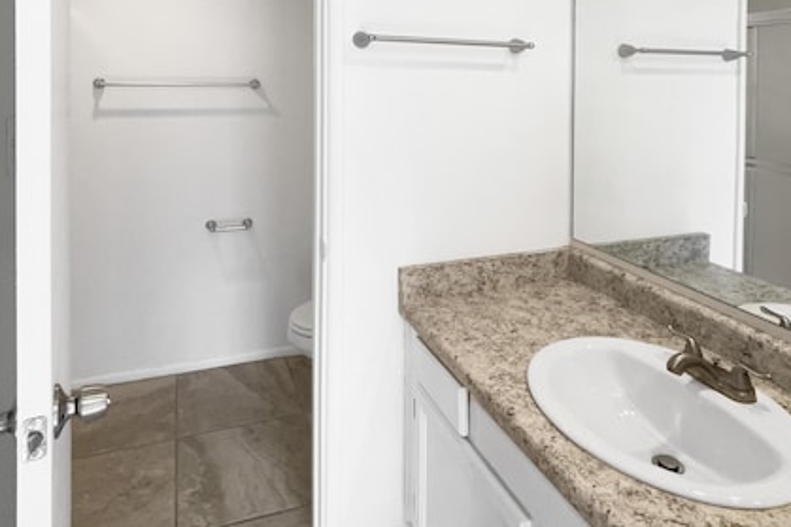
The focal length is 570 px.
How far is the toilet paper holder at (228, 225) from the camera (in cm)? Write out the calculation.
Edges: (204, 226), (253, 224)
Physical size ~ 25.3 cm
Size in the image = sqrt((253 - 204)**2 + (226 - 224)**2) = 49 px
Distance = focal length * physical size / size in the image = 570 * 25.3 / 49 = 294.3 cm
